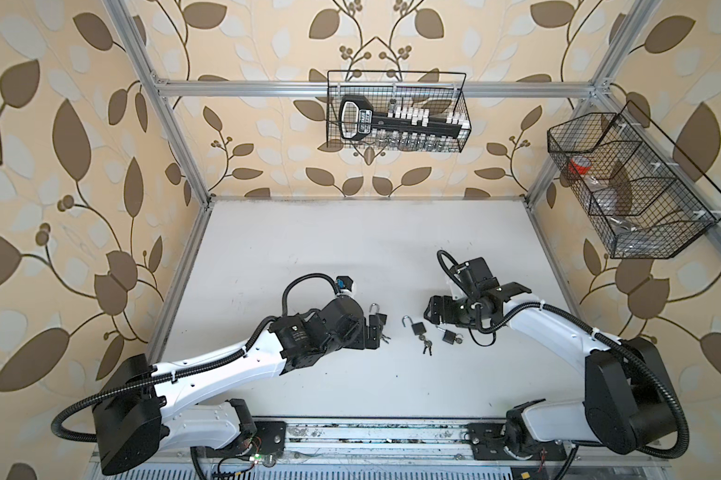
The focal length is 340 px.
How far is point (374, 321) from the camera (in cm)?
70.8
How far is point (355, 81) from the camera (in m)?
0.933
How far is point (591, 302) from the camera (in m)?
0.976
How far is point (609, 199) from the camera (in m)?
0.810
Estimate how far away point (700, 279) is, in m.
0.660
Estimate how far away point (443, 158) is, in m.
1.135
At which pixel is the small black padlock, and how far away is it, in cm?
(418, 328), 91.6 cm
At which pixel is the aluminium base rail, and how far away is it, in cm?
(317, 454), 73.9 cm
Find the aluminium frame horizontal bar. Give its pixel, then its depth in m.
(165, 89), 0.929 m
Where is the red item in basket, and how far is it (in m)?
(579, 165), 0.896 m
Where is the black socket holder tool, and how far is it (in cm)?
(410, 127), 83.3 cm
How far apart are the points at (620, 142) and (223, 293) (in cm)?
110.5
